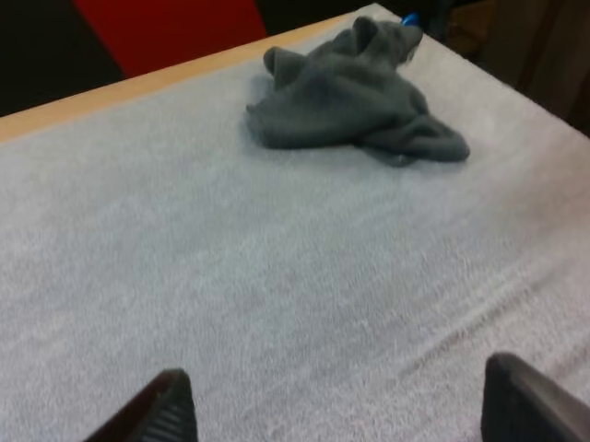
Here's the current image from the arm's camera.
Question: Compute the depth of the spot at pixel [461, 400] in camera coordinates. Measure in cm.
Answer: 38.5 cm

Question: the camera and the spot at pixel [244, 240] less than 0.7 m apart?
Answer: yes

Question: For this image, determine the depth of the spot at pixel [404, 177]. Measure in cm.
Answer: 52.3 cm

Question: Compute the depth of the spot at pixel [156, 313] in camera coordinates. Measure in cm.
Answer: 39.7 cm

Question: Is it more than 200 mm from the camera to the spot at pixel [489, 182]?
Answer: yes

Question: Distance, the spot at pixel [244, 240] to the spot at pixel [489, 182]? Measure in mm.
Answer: 243 mm

